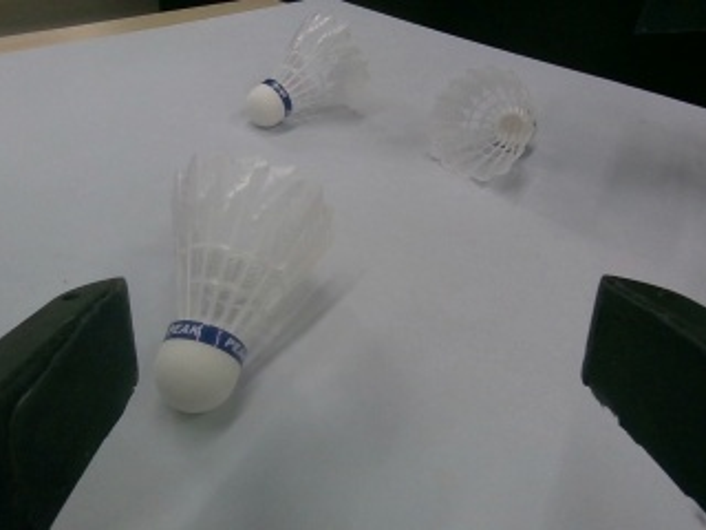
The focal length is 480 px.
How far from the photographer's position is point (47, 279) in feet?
0.58

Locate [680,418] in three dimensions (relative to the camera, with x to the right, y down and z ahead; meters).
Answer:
(0.048, 0.023, 0.075)

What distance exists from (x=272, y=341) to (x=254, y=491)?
0.182ft

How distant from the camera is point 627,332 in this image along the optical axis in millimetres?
84

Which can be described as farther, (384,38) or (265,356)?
(384,38)

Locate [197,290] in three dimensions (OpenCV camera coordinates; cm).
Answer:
(-4.9, 0.8, 14.7)

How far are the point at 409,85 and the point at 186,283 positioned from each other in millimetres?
307

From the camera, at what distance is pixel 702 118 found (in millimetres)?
433

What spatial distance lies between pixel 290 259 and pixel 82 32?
1.413ft

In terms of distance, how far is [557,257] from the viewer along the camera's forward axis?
0.25 meters

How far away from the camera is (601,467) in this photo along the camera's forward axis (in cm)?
16.4

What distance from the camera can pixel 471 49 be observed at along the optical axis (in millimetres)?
497

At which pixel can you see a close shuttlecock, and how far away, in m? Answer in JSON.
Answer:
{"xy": [234, 270], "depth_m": 0.151}

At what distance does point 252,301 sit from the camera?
0.15 metres

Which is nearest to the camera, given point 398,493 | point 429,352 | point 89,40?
point 398,493

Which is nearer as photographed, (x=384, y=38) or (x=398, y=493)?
(x=398, y=493)

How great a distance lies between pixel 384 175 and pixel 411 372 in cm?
13.8

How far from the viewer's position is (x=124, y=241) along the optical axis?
20.3cm
